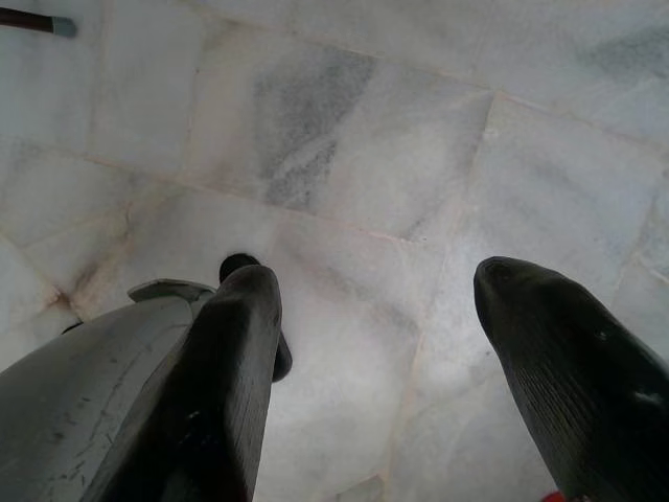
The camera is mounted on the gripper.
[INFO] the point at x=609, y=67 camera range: 634 millimeters
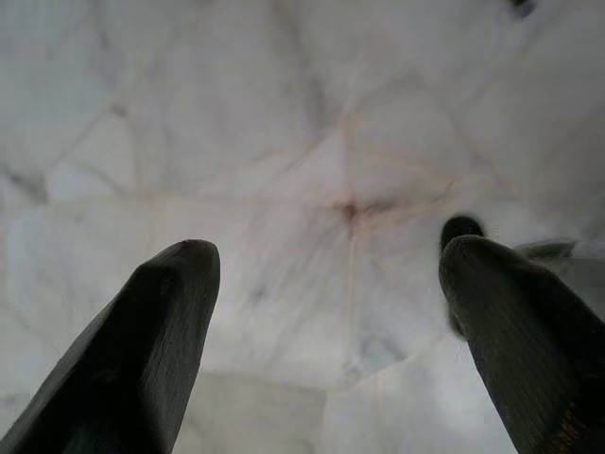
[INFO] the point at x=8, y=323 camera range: 846 millimeters
